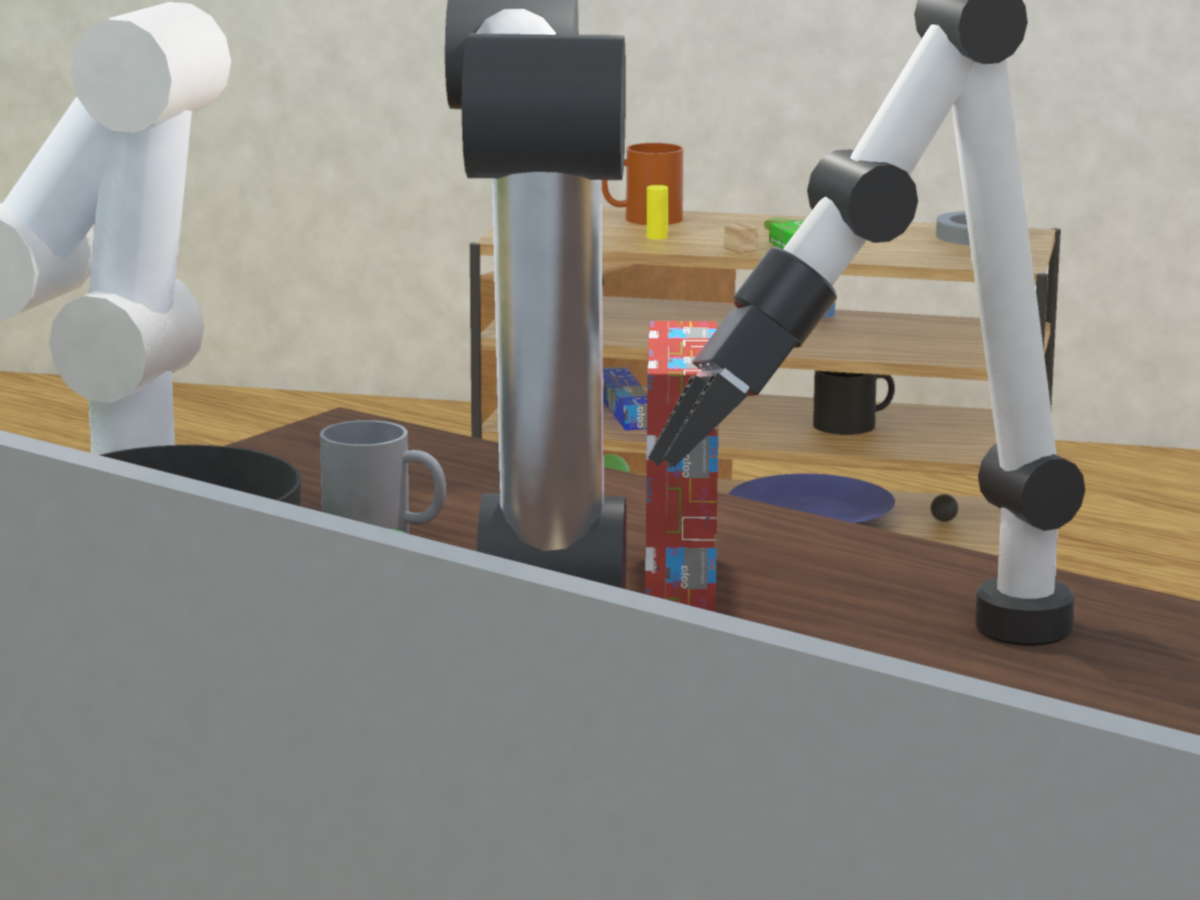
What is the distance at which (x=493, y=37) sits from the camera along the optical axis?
1924mm

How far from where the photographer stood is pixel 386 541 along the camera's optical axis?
153.9 cm

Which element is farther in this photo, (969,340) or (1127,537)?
(1127,537)

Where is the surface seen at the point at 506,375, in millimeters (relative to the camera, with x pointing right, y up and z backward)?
(-66, 53, -2019)

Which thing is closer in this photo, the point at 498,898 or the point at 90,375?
the point at 498,898

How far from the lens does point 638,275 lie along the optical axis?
4.367m

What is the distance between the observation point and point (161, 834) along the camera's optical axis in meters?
1.704

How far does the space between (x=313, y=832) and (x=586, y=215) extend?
0.527 m

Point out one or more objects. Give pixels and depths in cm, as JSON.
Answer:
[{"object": "box", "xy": [682, 485], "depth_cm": 223.0}]

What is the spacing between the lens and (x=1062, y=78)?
5126 mm

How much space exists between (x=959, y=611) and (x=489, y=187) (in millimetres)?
3223

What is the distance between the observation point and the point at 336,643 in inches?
62.04

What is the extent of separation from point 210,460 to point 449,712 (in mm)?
837

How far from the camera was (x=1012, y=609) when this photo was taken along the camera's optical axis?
221.4 centimetres

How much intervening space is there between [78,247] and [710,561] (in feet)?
2.095

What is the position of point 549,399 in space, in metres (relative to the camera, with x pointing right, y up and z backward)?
(-0.036, 0.036, -2.011)

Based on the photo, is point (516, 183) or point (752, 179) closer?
point (516, 183)

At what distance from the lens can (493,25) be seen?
2270 millimetres
